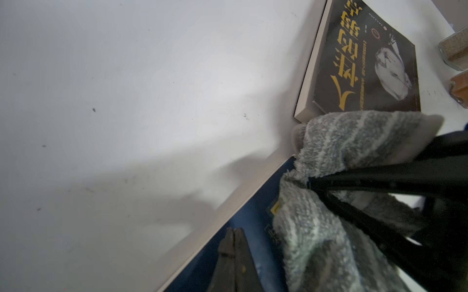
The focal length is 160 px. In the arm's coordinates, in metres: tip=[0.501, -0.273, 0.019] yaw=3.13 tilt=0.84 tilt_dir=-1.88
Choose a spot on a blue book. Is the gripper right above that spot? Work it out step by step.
Blue book: at (255, 202)
Where the gripper would land: (228, 232)
Error right in the image ≈ 0.019 m
Error up in the image ≈ 0.017 m
Image right, in the arm's axes = (cos(yaw), sin(yaw)) = (cos(3.13), sin(3.13)) = (-1.000, 0.012)
Image up, in the arm's axes = (-sin(yaw), cos(yaw)) = (-0.012, -1.000)
Move = error right × image right + error up × image up = 0.019 × (-1.000, 0.012) + 0.017 × (-0.012, -1.000) = (-0.019, -0.017) m
New position = tip + move = (0.501, -0.273) + (-0.019, -0.017) = (0.482, -0.290) m
Distance to move = √((-0.019)² + (-0.017)²) = 0.025 m
Lined up (within 0.02 m)? 0.025 ≥ 0.02, so no
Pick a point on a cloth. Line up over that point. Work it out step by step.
Cloth: at (341, 141)
Where the gripper would land: (228, 232)
Error right in the image ≈ 0.057 m
Error up in the image ≈ 0.049 m
Image right, in the arm's axes = (cos(yaw), sin(yaw)) = (cos(3.13), sin(3.13)) = (-1.000, 0.012)
Image up, in the arm's axes = (-sin(yaw), cos(yaw)) = (-0.012, -1.000)
Move = error right × image right + error up × image up = 0.057 × (-1.000, 0.012) + 0.049 × (-0.012, -1.000) = (-0.058, -0.048) m
New position = tip + move = (0.501, -0.273) + (-0.058, -0.048) = (0.443, -0.321) m
Distance to move = √((-0.058)² + (-0.048)²) = 0.075 m
Lined up already (within 0.02 m)? 0.075 ≥ 0.02, so no
